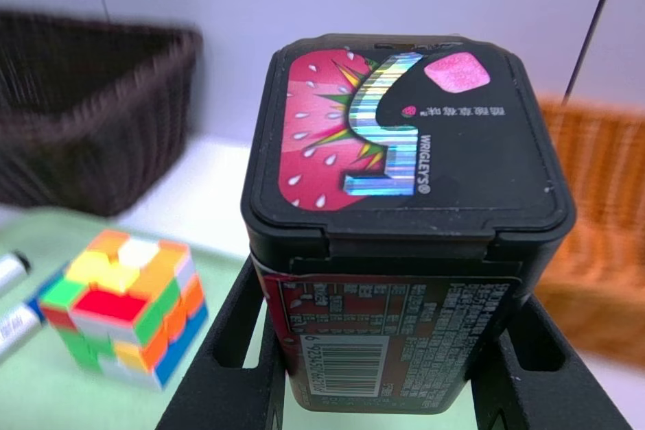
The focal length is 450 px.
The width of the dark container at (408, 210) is 4.6 centimeters.
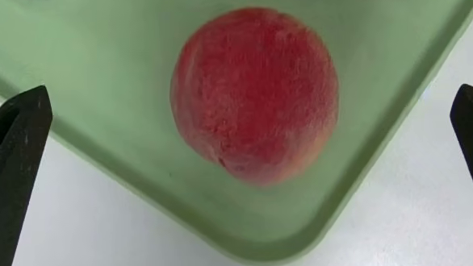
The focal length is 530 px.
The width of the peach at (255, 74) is 6.7 centimeters.
